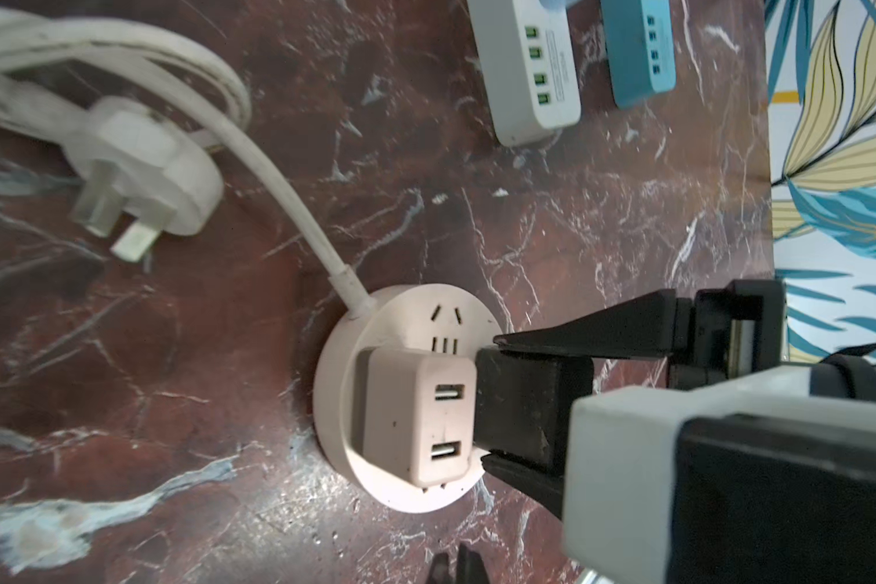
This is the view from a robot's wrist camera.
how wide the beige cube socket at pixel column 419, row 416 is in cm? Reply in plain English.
The beige cube socket at pixel column 419, row 416: about 4 cm.
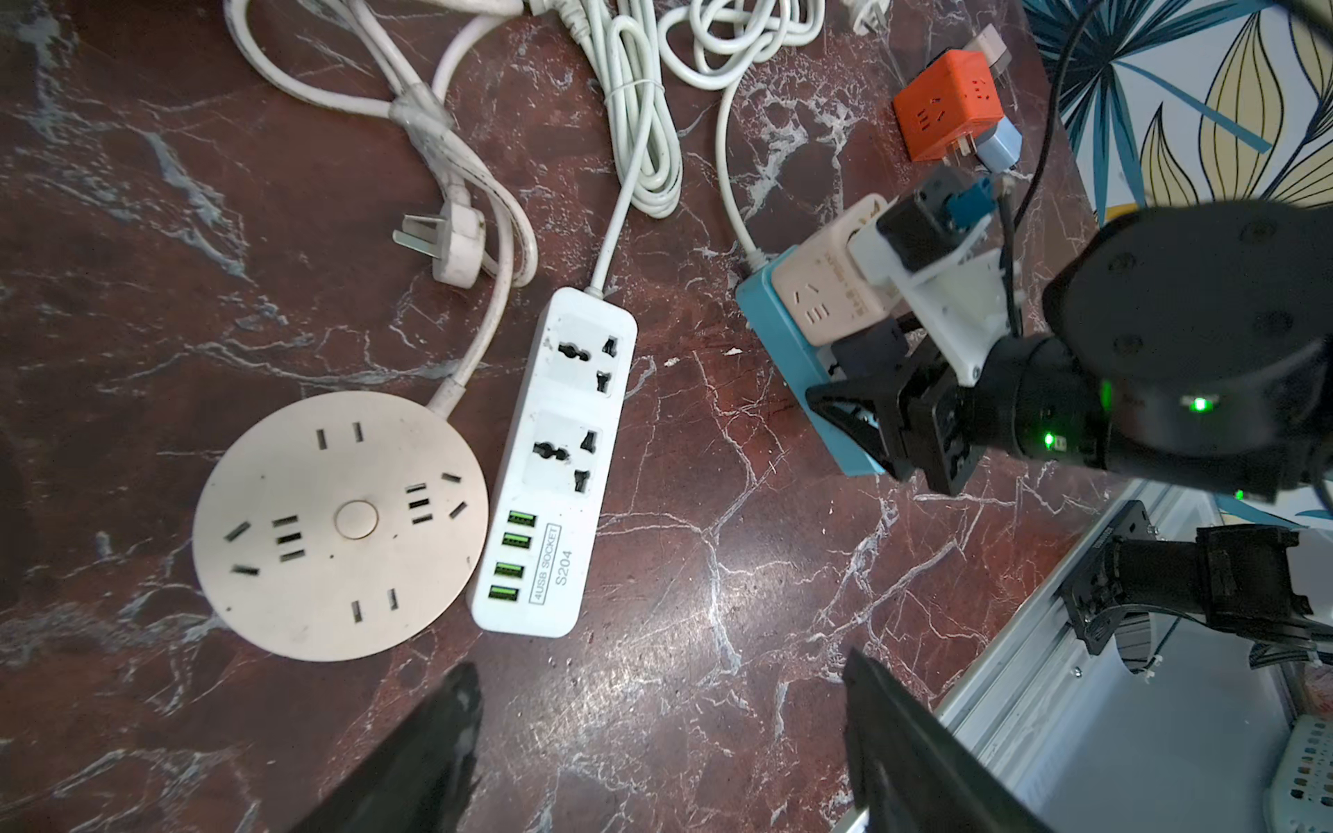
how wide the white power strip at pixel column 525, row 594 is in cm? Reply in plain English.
The white power strip at pixel column 525, row 594: about 5 cm.
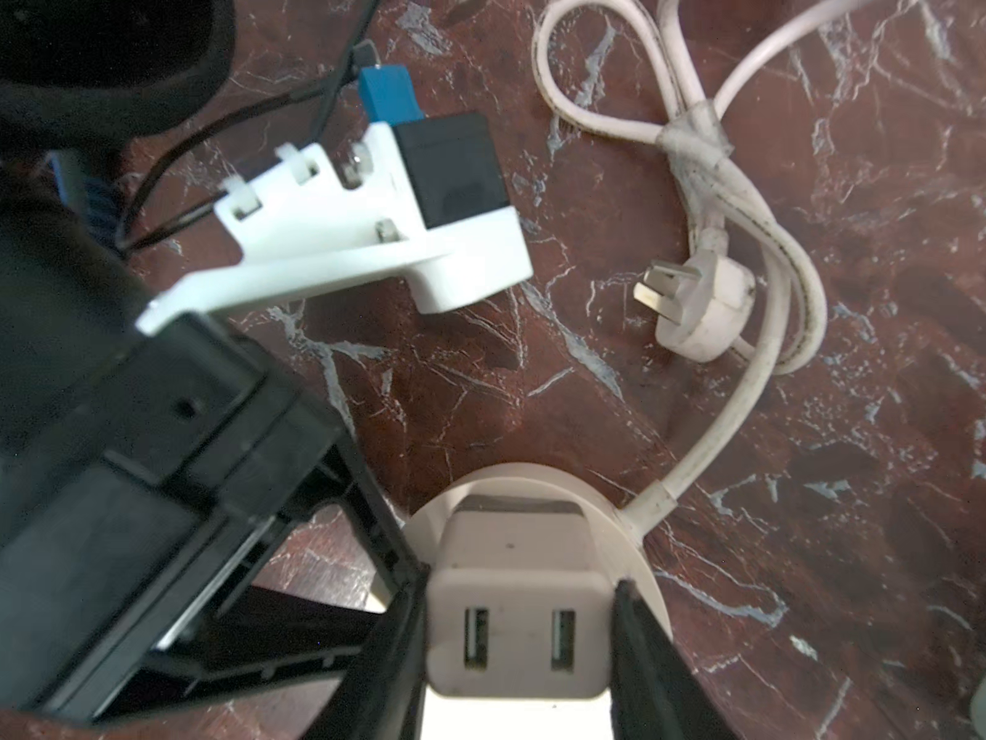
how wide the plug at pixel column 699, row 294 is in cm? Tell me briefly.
The plug at pixel column 699, row 294: about 4 cm.
